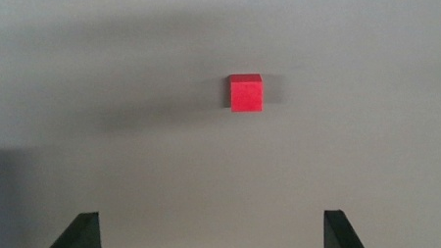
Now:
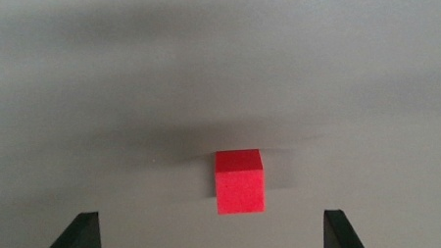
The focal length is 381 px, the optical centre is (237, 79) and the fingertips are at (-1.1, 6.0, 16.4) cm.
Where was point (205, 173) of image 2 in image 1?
[221, 89]
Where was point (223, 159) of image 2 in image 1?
[235, 77]
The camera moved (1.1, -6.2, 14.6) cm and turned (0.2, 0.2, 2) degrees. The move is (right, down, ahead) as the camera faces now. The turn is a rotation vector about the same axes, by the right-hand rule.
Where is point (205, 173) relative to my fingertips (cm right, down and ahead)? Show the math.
Match in image 1: (221, 89)
Lens distortion: small
With the camera's turn undone = (221, 89) rotated by (-0.2, -0.2, -2) degrees = (220, 91)
Shift in y = 91 − 173 = -82 px
Pixels from centre = 91 − 79 = 12 px
Depth = (focal length × move down − pixels from centre × move ahead) / shift = (381 × (-6.2) − 12 × 14.6) / (-82) = (-2362.2 − 175.2) / (-82) = -2537.4 / (-82) = 30.9 cm
Right of the camera ≈ -2.6 cm
Down from the camera ≈ 7.8 cm
From the fingertips = (right, down, depth) − fingertips = (-2.6, 7.8, 30.9) − (-1.1, 6.0, 16.4) = (-1.5, 1.8, 14.5) cm
Between the fingers? no
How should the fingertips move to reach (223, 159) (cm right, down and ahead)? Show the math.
Match in image 1: (235, 77)
Lens distortion: small
With the camera's turn undone = (235, 77) rotated by (-0.2, -0.2, -2) degrees = (234, 78)
Shift in y = 78 − 159 = -81 px
Pixels from centre = 78 − 79 = -1 px
Depth = (focal length × move down − pixels from centre × move ahead) / shift = (381 × (-6.2) − (-1) × 14.6) / (-81) = (-2362.2 − (-14.6)) / (-81) = -2347.6 / (-81) = 29.0 cm
Right of the camera = (x − centre x) × depth / focal length = (223 − 237) × 29.0 / 381 = -1.1 cm
Down from the camera = (y − centre y) × depth / focal length = (159 − 79) × 29.0 / 381 = 6.1 cm
From the fingertips = (right, down, depth) − fingertips = (-1.1, 6.1, 29.0) − (-1.1, 6.0, 16.4) = (0.0, 0.1, 12.6) cm
Between the fingers? no
